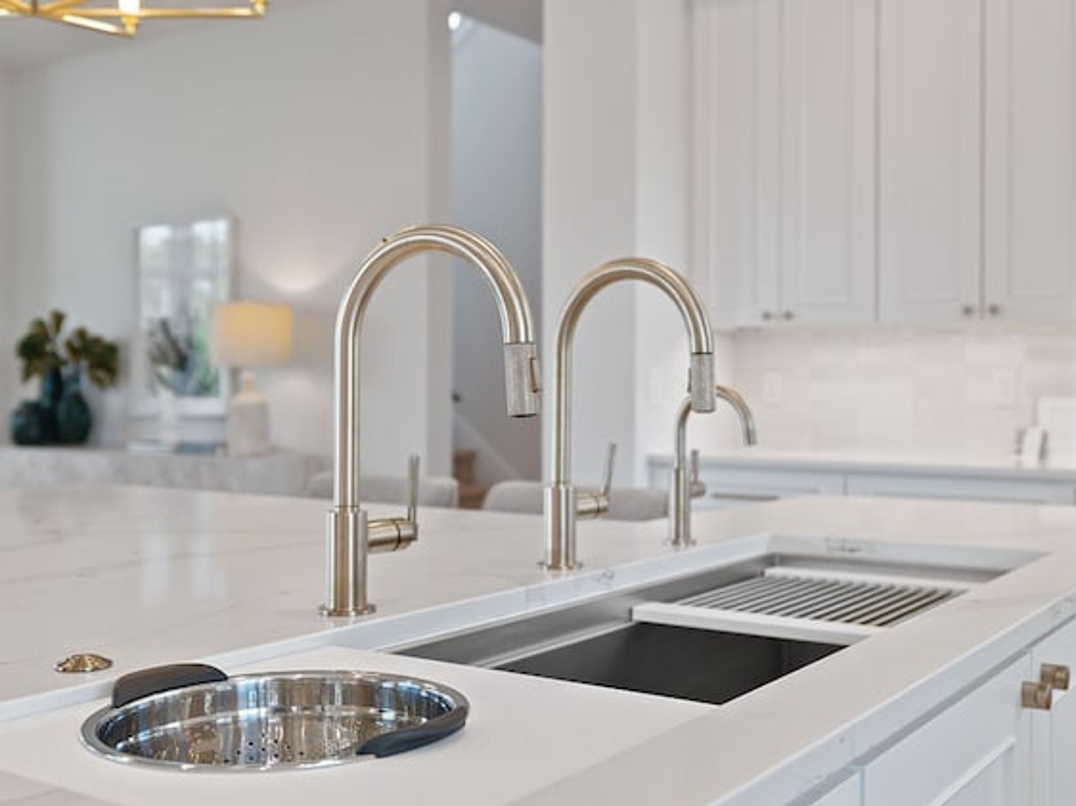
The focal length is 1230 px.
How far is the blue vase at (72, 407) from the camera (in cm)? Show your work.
Edge pixels: (74, 367), (74, 446)
Actual size ≈ 39.4 cm
Apparent size = 446 - 367 = 79 px
Distance = focal length · actual size / apparent size = 1230 · 39.4 / 79 = 613.4 cm
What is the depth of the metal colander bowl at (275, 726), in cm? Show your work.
Edge pixels: (84, 721), (466, 721)
Actual size ≈ 30.5 cm
Apparent size = 466 - 84 = 382 px
Distance = focal length · actual size / apparent size = 1230 · 30.5 / 382 = 98.2 cm
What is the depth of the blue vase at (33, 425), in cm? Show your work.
Edge pixels: (34, 399), (34, 446)
Actual size ≈ 23.5 cm
Apparent size = 446 - 399 = 47 px
Distance = focal length · actual size / apparent size = 1230 · 23.5 / 47 = 615.0 cm
